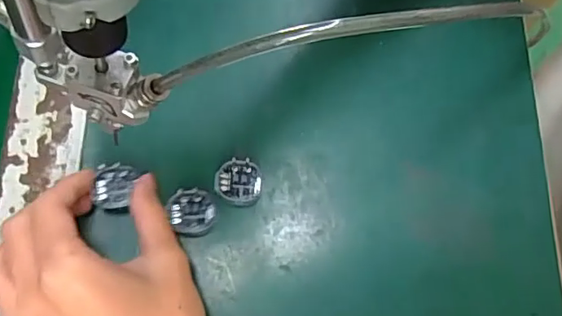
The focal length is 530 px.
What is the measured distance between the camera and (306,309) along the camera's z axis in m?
0.309

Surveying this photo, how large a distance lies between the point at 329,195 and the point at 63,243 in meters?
0.156

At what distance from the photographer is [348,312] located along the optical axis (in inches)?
12.20

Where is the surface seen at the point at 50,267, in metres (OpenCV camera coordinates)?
(-0.104, 0.049, 0.238)

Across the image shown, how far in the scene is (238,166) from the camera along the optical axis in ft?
1.054

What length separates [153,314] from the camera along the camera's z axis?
0.249 meters

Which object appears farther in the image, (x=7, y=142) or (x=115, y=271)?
(x=7, y=142)

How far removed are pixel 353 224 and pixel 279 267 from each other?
2.05 inches

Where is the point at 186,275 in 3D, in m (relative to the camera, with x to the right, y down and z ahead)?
(-0.049, 0.061, 0.273)

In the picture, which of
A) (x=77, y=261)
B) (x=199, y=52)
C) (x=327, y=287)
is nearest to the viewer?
(x=77, y=261)

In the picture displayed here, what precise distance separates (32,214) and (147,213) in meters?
0.058

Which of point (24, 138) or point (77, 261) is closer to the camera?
point (77, 261)

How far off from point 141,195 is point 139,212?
12 millimetres

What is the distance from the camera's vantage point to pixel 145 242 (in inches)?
11.06

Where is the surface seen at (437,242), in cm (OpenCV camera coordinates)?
(9.6, 5.2, 32.4)

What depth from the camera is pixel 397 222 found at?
0.327 m

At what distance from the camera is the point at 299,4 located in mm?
369

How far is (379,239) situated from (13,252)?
7.98 inches

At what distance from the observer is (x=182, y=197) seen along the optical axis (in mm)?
315

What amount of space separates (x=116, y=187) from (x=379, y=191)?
0.161 metres

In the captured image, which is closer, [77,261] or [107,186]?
[77,261]

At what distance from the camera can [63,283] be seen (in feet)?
0.776

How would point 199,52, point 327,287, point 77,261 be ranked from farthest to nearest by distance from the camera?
point 199,52, point 327,287, point 77,261
